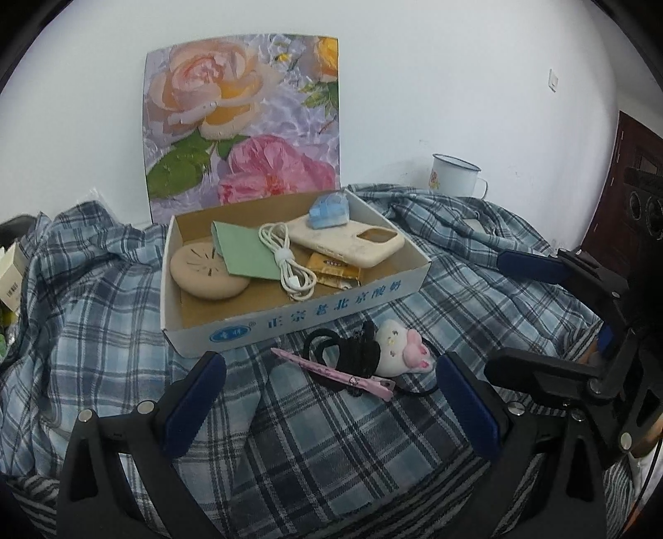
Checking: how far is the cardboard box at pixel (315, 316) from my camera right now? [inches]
7.9

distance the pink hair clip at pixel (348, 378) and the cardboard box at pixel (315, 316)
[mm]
61

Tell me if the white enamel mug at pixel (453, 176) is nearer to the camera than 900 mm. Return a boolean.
true

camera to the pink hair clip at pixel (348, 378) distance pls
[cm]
15.4

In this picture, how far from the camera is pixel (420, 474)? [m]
0.119

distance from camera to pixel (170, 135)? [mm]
256

